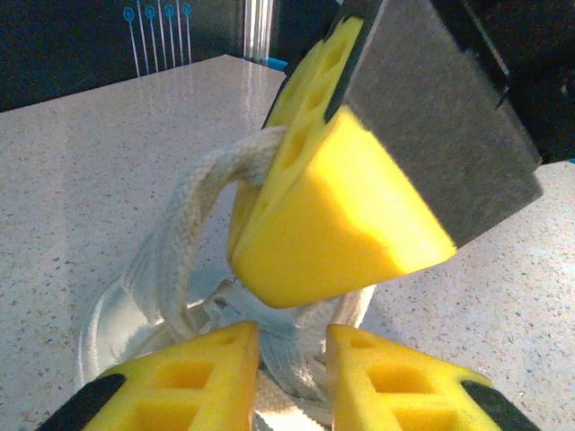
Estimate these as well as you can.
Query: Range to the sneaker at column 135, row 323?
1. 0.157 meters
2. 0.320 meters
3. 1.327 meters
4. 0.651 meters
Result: 1
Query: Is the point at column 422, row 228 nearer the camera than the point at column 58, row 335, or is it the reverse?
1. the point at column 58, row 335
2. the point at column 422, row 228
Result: 2
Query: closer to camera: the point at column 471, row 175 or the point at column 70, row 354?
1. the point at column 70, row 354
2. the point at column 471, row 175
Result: 2
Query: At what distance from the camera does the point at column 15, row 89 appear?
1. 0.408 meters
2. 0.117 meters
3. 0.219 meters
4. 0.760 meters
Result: 1
